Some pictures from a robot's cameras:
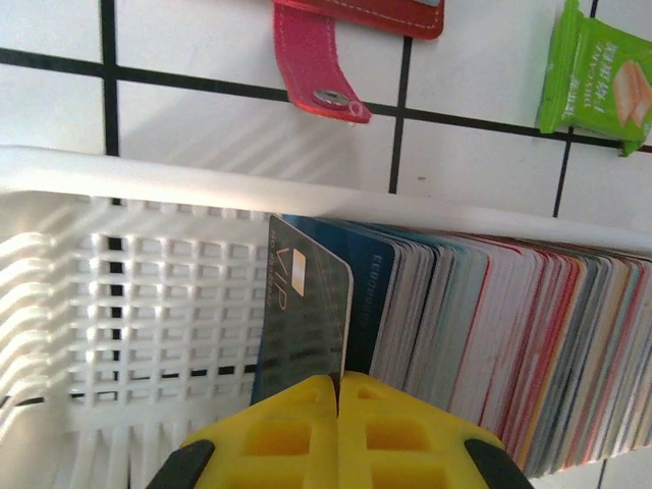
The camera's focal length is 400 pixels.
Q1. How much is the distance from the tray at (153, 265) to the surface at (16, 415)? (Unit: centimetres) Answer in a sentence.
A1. My estimate is 6.1 centimeters.

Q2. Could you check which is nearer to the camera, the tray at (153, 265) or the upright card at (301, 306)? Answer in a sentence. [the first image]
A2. The upright card is nearer.

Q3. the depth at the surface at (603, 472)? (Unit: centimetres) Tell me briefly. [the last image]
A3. Around 28.1 centimeters.

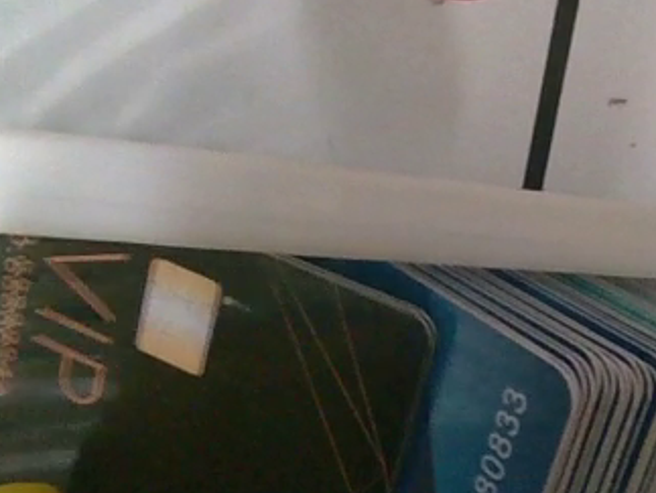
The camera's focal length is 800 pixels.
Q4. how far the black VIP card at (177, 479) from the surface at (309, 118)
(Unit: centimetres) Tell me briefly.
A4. Roughly 5.0 centimeters in a straight line.

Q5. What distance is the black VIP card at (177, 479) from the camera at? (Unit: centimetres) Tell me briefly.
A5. 8.5 centimeters, roughly.

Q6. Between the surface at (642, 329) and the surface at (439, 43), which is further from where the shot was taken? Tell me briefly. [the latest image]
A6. The surface at (439, 43), I'd say.

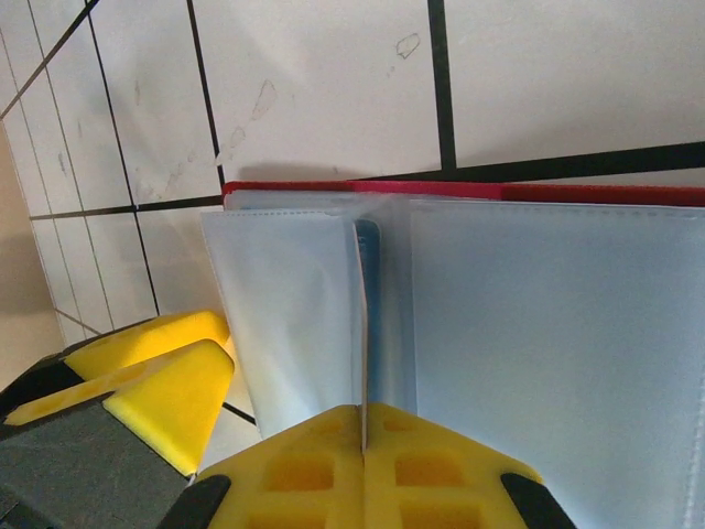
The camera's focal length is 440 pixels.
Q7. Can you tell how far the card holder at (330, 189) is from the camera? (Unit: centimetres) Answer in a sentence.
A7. I'd say 12.6 centimeters.

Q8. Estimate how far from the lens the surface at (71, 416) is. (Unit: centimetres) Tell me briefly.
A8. Estimated at 11.7 centimeters.

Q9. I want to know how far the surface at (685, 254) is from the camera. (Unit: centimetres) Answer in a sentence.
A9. It's roughly 6.3 centimeters from the lens.

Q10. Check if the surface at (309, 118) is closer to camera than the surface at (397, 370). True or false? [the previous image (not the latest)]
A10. false

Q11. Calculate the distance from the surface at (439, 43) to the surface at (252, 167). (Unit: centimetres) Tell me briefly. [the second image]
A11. About 5.5 centimeters.

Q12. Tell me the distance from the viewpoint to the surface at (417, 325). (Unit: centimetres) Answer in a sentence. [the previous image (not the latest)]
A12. Its depth is about 7.2 centimeters.

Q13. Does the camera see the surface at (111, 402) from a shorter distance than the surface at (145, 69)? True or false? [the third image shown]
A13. true

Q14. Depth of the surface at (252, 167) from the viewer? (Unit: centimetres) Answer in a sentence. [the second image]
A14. It's roughly 6.6 centimeters from the lens.

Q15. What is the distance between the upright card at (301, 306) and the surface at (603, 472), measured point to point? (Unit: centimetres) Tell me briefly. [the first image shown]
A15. roughly 30.2 centimeters

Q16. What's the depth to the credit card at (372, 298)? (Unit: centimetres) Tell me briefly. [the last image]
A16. 10.6 centimeters or so.

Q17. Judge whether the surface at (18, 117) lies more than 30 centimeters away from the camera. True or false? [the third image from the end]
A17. false

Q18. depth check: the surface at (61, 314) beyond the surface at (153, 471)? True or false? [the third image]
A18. true

